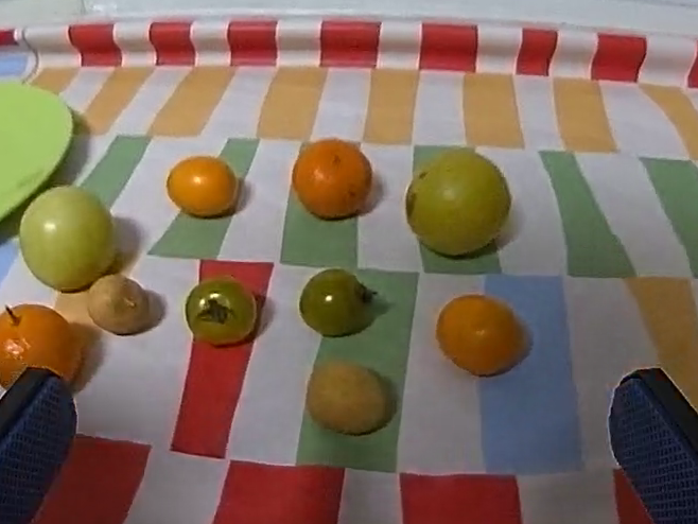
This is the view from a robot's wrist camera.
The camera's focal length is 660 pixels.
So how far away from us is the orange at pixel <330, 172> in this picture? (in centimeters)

33.1 centimeters

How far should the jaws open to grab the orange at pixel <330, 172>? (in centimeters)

4.1 centimeters

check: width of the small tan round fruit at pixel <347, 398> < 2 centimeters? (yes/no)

No

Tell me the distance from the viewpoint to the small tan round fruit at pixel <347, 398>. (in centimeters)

22.8 centimeters

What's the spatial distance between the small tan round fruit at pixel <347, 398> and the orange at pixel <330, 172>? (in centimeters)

13.2 centimeters

